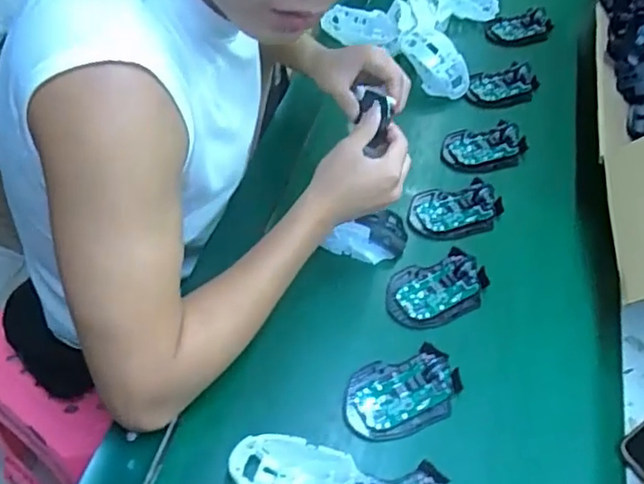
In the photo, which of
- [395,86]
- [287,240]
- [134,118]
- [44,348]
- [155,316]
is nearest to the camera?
[134,118]

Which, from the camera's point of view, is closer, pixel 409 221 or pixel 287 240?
pixel 287 240

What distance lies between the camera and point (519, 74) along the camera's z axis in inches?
35.10

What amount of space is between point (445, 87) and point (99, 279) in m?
0.572

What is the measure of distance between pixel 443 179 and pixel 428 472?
366mm

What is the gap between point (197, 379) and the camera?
19.97 inches

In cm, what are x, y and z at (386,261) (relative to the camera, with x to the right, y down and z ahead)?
(7.1, 2.1, 67.1)

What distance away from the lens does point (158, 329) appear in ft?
1.577

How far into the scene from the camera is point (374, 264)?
67.1 cm

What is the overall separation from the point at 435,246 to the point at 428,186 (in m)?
0.096

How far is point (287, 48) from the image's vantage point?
716mm

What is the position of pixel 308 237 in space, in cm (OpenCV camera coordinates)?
(-1.3, -0.4, 56.0)

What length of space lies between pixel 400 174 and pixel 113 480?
1.232 feet

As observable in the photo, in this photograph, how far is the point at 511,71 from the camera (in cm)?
89.5

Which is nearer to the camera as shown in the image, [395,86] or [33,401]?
[395,86]

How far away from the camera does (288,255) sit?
0.544 m

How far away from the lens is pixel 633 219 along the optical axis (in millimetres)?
582

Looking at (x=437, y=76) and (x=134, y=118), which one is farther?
(x=437, y=76)

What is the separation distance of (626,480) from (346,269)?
13.08 inches

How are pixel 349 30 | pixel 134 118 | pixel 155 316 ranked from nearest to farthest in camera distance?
pixel 134 118 → pixel 155 316 → pixel 349 30

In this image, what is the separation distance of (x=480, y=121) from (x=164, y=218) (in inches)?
20.36

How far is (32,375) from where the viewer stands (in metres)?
0.846

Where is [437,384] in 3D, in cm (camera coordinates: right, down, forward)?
(10.9, 13.5, 57.9)
